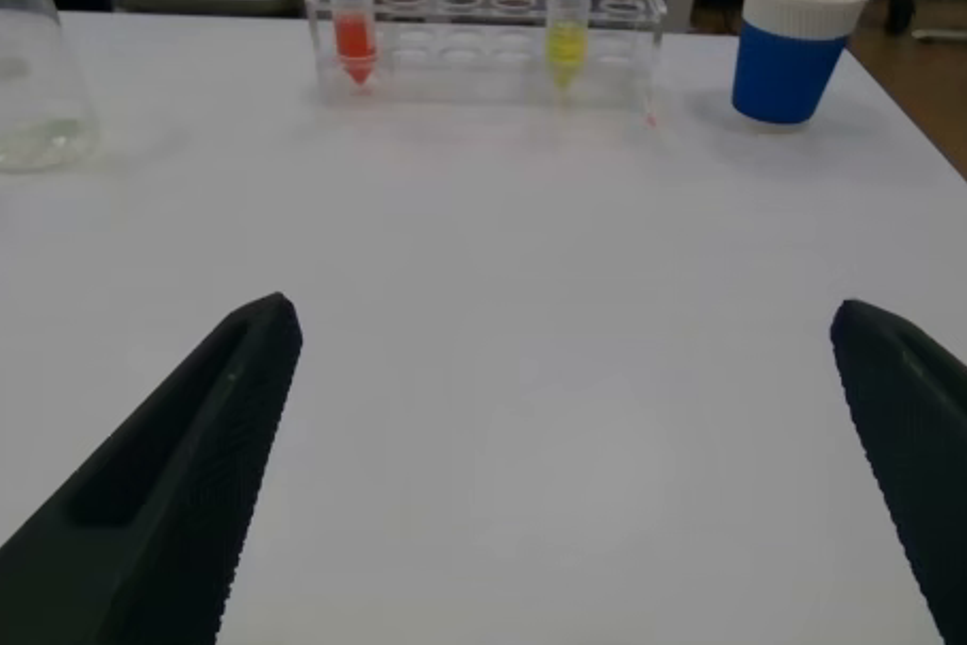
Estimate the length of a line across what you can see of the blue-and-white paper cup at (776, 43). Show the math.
Real size ≈ 6.5 cm
Endpoints: (739, 39), (840, 50)
Size in pixels = sqrt((840 - 739)^2 + (50 - 39)^2) = 102 px
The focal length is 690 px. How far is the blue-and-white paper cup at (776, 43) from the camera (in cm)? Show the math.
Depth = focal length * real size / size in pixels = 690 * 6.5 / 102 = 44.0 cm
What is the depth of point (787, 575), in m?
0.246
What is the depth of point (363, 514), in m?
0.258
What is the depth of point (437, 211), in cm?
40.4
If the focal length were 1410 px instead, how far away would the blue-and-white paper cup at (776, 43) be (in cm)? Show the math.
Depth = focal length * real size / size in pixels = 1410 * 6.5 / 102 = 89.9 cm
